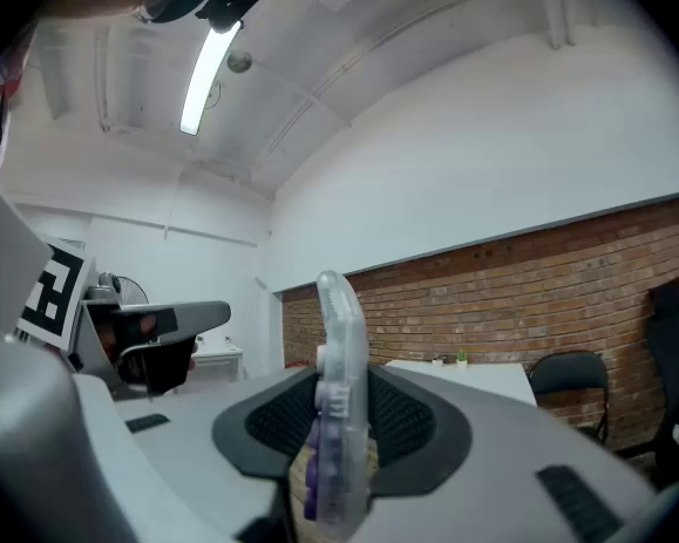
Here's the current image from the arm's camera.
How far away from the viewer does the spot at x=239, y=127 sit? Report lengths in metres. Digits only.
1.62
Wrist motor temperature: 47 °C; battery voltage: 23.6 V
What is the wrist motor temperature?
47 °C
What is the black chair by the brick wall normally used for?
Sitting on
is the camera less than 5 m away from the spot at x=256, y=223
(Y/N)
Y.
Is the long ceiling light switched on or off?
Switched on
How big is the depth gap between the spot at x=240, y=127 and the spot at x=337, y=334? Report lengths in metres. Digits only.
1.52
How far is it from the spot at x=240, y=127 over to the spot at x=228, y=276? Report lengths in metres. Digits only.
1.86
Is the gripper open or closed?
The gripper is closed around a clear plastic object.
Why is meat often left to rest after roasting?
Resting helps the meat keep its juices when it is cut.
